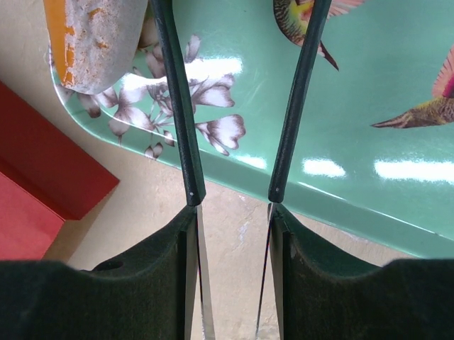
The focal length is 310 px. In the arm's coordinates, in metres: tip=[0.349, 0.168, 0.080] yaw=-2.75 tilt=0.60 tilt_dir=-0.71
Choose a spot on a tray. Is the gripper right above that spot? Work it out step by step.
Tray: pixel (421, 187)
Where the gripper would land: (263, 165)
Error right in the picture ≈ 0.096 m
Error up in the picture ≈ -0.005 m
Picture right, in the arm's axes = (cos(yaw), sin(yaw)) = (cos(-2.75), sin(-2.75)) = (-0.924, -0.382)
Picture up, in the arm's axes = (-sin(yaw), cos(yaw)) = (0.382, -0.924)
Move = error right · picture right + error up · picture up = 0.096 · (-0.924, -0.382) + (-0.005) · (0.382, -0.924) = (-0.091, -0.032) m
Goal = tip + move = (0.349, 0.168) + (-0.091, -0.032) = (0.258, 0.136) m
Distance to move = √((-0.091)² + (-0.032)²) = 0.096 m
Lined up (within 0.02 m)? 0.096 ≥ 0.02, so no
